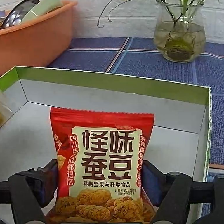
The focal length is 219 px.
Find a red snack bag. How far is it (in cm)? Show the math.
Position in the image: (103, 162)
Opposite edges: (58, 166), (141, 167)
Size in the image = sqrt((141 - 58)^2 + (167 - 166)^2) = 83 px
Physical size: about 4.9 cm
Distance = focal length * physical size / size in the image = 219 * 4.9 / 83 = 12.9 cm
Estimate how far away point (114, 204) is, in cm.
11.2
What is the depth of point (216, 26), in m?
0.46
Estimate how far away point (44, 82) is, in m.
0.31
